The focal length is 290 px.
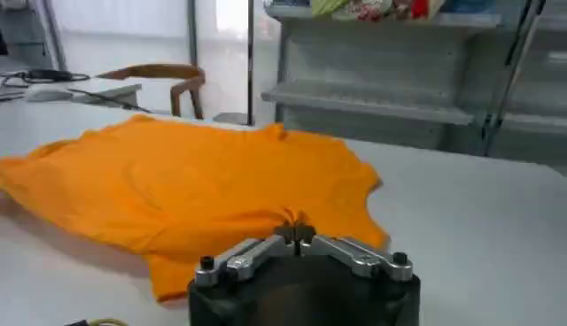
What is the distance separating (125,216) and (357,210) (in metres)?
0.28

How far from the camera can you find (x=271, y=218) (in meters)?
0.33

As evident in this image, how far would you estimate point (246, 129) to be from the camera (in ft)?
2.19

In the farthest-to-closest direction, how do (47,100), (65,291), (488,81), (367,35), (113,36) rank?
(113,36)
(367,35)
(488,81)
(47,100)
(65,291)

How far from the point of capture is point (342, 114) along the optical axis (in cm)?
164.0

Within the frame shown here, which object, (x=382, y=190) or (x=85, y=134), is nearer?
(x=382, y=190)

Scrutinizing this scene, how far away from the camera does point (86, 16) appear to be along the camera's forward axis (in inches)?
83.91

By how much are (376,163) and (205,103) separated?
1.83 meters

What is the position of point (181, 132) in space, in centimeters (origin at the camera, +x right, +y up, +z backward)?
(-22.5, 7.7, -62.3)

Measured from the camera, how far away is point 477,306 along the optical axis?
257 mm

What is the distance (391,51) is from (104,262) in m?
1.54

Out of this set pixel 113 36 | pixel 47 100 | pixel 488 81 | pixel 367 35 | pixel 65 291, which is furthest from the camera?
pixel 113 36

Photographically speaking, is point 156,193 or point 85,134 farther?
point 85,134

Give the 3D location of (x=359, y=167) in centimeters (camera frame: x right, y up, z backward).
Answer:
(12.3, 0.1, -50.0)

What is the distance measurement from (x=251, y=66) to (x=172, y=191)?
3.116 feet

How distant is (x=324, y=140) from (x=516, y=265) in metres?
0.39

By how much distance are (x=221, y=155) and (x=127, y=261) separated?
0.27 meters

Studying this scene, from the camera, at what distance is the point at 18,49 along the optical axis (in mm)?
2263

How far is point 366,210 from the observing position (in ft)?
1.26

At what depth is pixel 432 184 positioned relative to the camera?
0.47 meters

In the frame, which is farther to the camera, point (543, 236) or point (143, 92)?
point (143, 92)

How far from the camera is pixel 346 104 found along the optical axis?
1.27 metres

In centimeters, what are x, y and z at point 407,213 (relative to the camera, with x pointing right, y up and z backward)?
(16.0, -5.9, -38.7)
